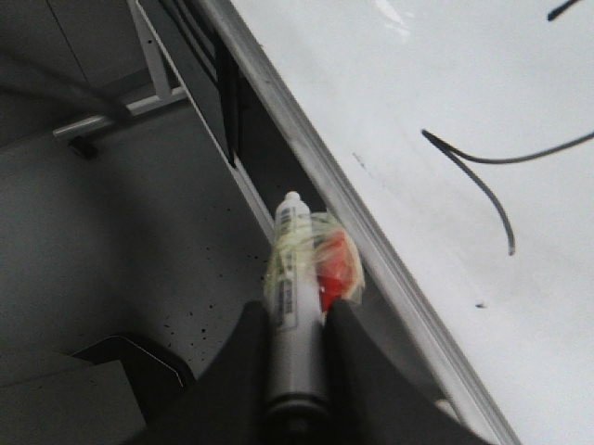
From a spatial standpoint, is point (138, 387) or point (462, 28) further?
point (138, 387)

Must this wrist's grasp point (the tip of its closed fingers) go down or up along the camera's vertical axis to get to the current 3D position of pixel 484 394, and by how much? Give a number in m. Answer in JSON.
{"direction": "down", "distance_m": 0.055}

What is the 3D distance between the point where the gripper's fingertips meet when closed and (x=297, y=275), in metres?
0.015

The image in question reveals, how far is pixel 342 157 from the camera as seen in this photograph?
0.268m

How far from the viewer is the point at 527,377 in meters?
0.210

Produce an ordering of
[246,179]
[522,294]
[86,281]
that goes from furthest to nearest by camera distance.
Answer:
[86,281]
[246,179]
[522,294]

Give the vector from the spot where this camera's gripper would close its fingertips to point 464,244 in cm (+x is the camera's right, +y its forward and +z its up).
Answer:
(8.1, 10.9, 1.6)

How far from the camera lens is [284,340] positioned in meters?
0.096

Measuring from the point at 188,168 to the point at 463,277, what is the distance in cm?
115.3

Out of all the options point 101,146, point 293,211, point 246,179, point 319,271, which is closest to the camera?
point 319,271

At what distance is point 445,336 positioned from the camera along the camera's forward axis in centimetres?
23.1

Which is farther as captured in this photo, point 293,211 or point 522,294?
point 522,294

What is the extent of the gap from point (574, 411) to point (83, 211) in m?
1.239

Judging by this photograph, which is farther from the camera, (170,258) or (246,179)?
(170,258)

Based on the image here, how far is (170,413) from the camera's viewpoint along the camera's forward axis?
0.223ft

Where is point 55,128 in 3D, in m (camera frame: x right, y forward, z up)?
(-0.669, 1.249, 0.230)

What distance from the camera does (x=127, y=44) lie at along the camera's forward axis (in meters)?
1.115

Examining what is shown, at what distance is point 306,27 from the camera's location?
0.281 m

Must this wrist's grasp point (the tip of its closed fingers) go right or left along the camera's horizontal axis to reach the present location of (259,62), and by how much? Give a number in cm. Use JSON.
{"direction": "left", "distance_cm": 2.8}

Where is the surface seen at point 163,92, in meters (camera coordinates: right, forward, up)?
(-0.380, 1.268, 0.335)

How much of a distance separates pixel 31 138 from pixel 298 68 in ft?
4.140

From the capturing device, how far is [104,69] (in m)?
1.158

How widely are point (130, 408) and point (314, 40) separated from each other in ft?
2.759

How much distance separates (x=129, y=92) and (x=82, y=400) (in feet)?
2.742

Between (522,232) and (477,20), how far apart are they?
103 mm

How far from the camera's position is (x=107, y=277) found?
1153mm

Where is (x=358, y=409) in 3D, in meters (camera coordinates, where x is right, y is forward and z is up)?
(0.009, 0.069, -0.030)
